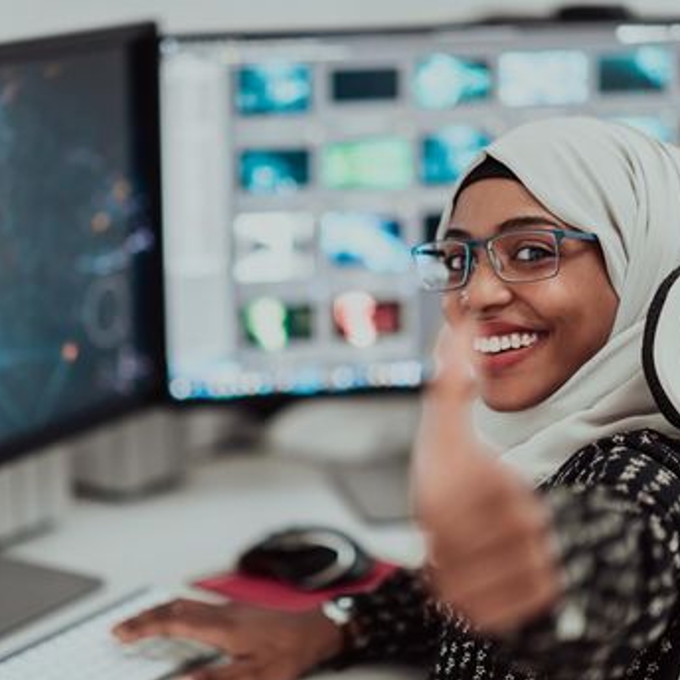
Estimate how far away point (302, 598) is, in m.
1.98
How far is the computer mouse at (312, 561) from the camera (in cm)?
199.2
